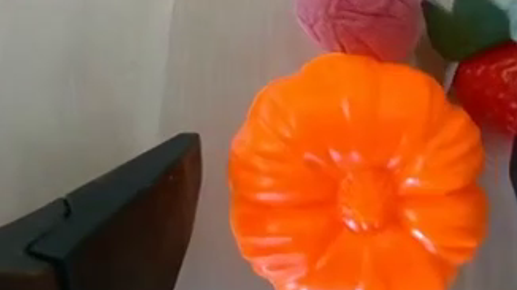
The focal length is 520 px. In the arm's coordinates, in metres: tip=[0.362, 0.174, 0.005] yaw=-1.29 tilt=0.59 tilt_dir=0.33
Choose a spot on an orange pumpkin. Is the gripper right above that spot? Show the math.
Orange pumpkin: pixel (357, 159)
Spot straight below the gripper: (368, 160)
Gap right in the picture ≈ -0.002 m
Gap up in the picture ≈ -0.001 m
Picture right, in the arm's axes = (cos(yaw), sin(yaw)) = (cos(-1.29), sin(-1.29)) = (0.277, -0.961)
Picture up, in the arm's axes = (-sin(yaw), cos(yaw)) = (0.961, 0.277)
Move = gap right * picture right + gap up * picture up = -0.002 * (0.277, -0.961) + (-0.001) * (0.961, 0.277) = (-0.002, 0.002) m
Goal = tip + move = (0.362, 0.174) + (-0.002, 0.002) = (0.360, 0.176) m
Length of the move = sqrt((-0.002)^2 + 0.002^2) = 0.003 m
Lined up (within 0.02 m)? 0.003 < 0.02, so yes
